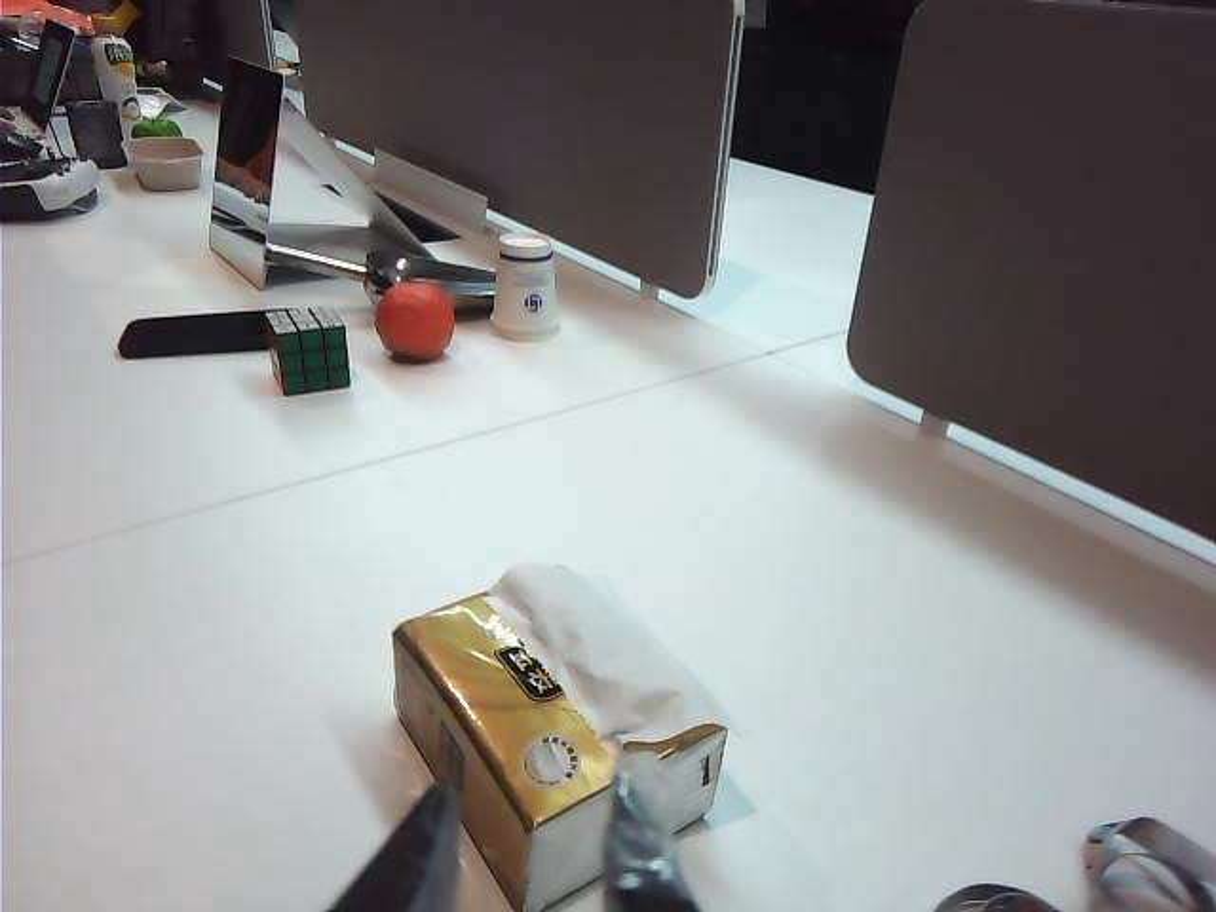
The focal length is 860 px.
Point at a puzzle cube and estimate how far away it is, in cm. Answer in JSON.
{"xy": [306, 341], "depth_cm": 73.9}
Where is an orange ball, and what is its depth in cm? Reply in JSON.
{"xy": [415, 314], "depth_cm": 79.8}
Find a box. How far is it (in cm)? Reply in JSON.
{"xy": [496, 726], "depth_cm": 36.0}
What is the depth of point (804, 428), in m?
0.756
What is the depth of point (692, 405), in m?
0.782
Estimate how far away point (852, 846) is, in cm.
39.4
